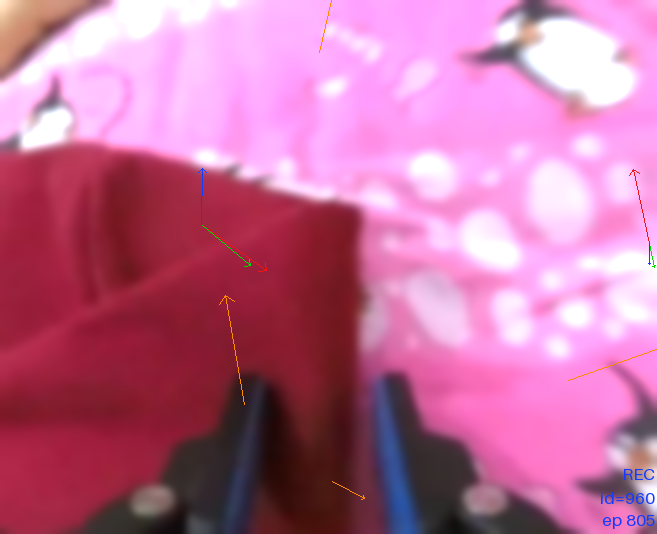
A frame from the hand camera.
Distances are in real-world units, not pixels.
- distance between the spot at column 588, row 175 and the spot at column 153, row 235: 12.3 centimeters
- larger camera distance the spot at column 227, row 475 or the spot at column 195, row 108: the spot at column 195, row 108
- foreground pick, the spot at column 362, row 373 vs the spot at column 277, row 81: the spot at column 362, row 373
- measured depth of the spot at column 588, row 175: 15.3 centimeters
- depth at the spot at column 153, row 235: 15.0 centimeters
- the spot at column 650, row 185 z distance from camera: 14.9 centimeters
